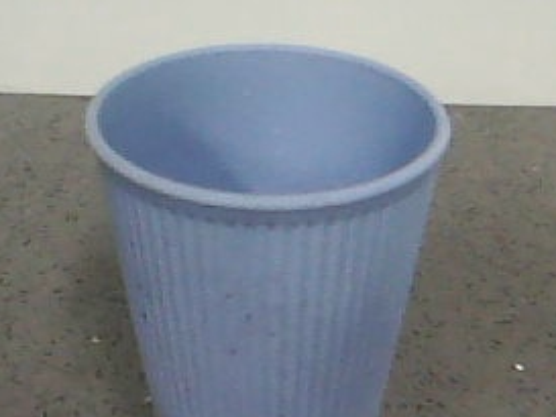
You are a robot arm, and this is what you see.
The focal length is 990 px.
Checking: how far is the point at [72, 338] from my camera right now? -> Approximately 327 mm
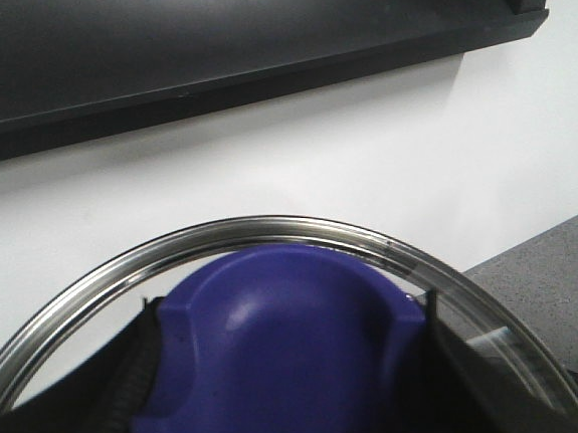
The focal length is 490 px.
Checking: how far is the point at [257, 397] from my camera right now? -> Approximately 105 mm
